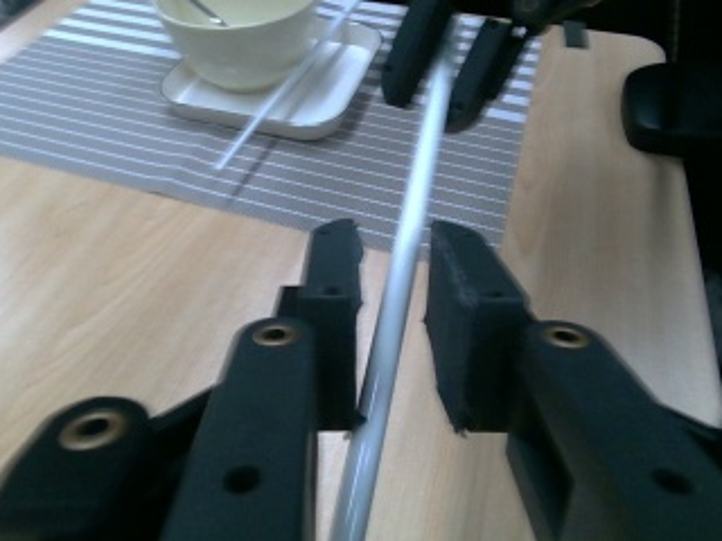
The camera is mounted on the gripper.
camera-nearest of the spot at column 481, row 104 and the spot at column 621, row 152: The spot at column 481, row 104.
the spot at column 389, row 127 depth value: 36.5 centimeters.
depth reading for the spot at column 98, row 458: 5.5 centimeters.
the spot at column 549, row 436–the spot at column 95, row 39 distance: 51.8 centimeters.
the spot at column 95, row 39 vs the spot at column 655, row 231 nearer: The spot at column 655, row 231.
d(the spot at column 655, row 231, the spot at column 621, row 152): 7.5 centimeters.
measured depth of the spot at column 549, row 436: 6.8 centimeters.
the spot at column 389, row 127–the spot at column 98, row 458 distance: 33.9 centimeters.
